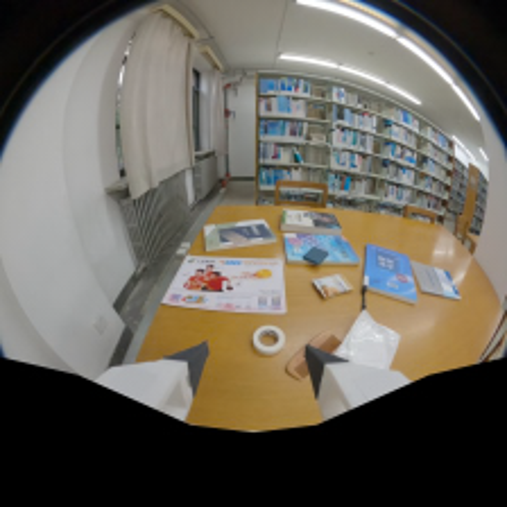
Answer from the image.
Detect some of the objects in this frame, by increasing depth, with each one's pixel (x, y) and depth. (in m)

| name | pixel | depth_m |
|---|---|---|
| clear plastic bag | [370, 342] | 0.354 |
| white tape roll | [272, 331] | 0.403 |
| white poster | [202, 281] | 0.554 |
| blue book | [388, 272] | 0.554 |
| dark blue square object | [315, 256] | 0.622 |
| blue book | [338, 250] | 0.668 |
| blue book | [284, 102] | 1.818 |
| bookshelf | [374, 152] | 2.085 |
| white radiator | [204, 170] | 3.187 |
| beige curtain | [218, 127] | 3.379 |

